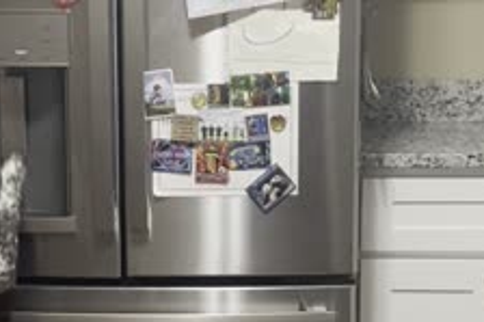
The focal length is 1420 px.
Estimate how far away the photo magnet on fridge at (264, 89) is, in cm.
267.4
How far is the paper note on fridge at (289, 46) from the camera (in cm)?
265.6
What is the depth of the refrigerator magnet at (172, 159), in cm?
270.7
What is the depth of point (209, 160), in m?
2.70
